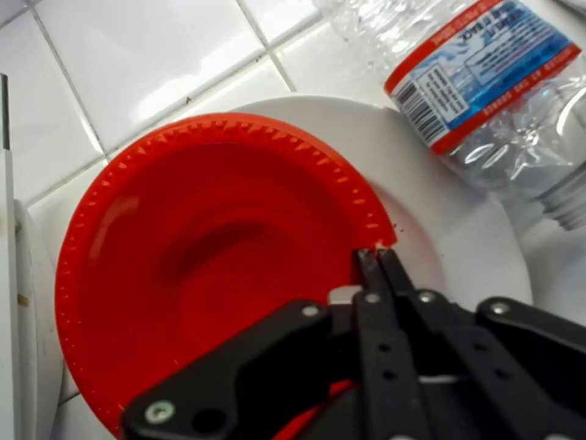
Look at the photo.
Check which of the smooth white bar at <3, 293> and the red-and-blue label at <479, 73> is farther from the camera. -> The smooth white bar.
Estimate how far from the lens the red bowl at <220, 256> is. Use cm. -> 22.9 cm.
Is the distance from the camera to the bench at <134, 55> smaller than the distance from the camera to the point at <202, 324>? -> No.
